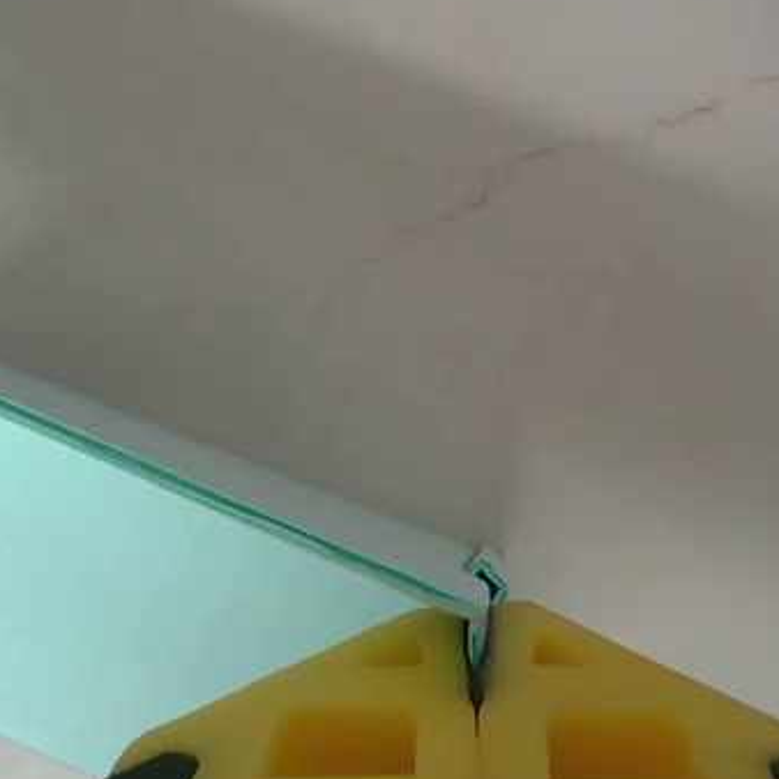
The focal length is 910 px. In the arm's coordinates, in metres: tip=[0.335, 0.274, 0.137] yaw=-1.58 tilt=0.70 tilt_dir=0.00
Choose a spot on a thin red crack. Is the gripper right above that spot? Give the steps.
Thin red crack: pixel (501, 176)
Going straight down, the gripper lands at: (483, 593)
Offset right in the picture ≈ 0.004 m
Offset up in the picture ≈ 0.104 m
Picture right, in the arm's axes = (cos(yaw), sin(yaw)) = (cos(-1.58), sin(-1.58)) = (-0.009, -1.000)
Picture up, in the arm's axes = (-sin(yaw), cos(yaw)) = (1.000, -0.009)
Move = offset right × picture right + offset up × picture up = 0.004 × (-0.009, -1.000) + 0.104 × (1.000, -0.009) = (0.104, -0.005) m
Goal = tip + move = (0.335, 0.274) + (0.104, -0.005) = (0.439, 0.269) m
Length of the move = √(0.104² + (-0.005)²) = 0.104 m
Lined up (within 0.02 m)? 0.104 ≥ 0.02, so no
